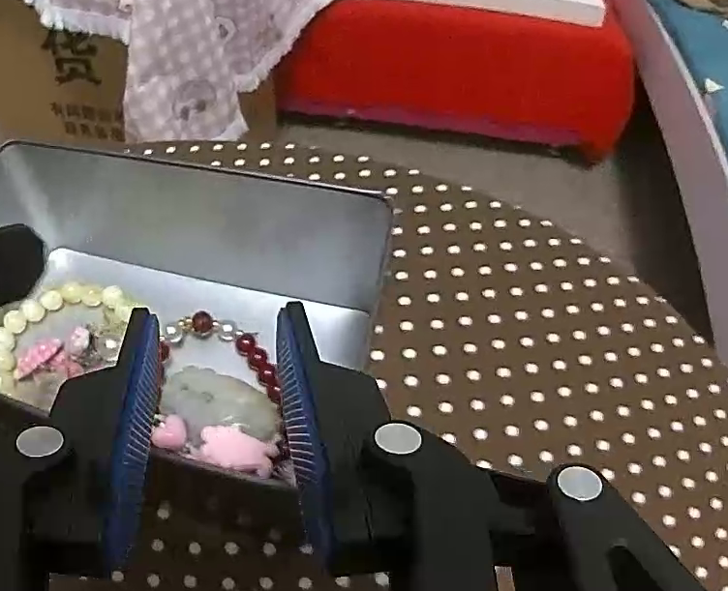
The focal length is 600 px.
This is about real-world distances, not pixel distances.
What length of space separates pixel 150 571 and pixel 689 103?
104.6cm

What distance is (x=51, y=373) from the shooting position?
0.658 feet

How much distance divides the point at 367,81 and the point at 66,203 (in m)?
1.075

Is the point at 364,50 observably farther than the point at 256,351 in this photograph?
Yes

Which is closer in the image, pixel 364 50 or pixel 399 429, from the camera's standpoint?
pixel 399 429

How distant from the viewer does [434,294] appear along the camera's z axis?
9.61 inches

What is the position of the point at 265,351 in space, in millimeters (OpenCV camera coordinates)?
(-35, 21, 218)

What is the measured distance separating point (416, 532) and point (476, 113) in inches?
49.65

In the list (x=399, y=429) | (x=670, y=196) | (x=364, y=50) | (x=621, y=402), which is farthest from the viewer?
(x=670, y=196)

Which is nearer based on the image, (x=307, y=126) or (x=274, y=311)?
(x=274, y=311)

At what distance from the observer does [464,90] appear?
3.905ft

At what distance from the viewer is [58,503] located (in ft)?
0.219

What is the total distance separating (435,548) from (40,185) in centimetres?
20.0

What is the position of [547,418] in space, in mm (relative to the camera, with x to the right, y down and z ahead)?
(70, 47, 215)

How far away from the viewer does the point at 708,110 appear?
0.848 m

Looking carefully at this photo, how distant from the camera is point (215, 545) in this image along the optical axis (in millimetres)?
180

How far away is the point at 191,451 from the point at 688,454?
0.187 meters

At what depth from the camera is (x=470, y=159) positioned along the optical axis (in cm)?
132.4

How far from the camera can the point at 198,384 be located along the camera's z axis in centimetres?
20.4

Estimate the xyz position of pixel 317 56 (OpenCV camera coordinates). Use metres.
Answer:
(-0.084, -0.483, 1.149)

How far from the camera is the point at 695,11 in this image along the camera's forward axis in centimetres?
99.5

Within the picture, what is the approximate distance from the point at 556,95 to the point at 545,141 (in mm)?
130

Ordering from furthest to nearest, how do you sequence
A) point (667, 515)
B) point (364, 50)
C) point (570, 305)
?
point (364, 50)
point (570, 305)
point (667, 515)
